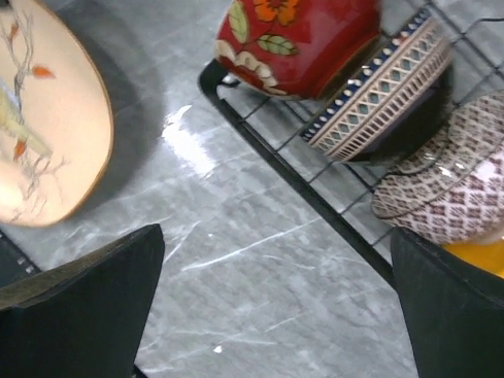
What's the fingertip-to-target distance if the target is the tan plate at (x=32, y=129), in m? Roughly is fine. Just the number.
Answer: 0.29
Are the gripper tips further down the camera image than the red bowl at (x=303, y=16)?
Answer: yes
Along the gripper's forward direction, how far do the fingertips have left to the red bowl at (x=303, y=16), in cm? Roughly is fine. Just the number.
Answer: 12
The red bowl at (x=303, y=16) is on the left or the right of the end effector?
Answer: right
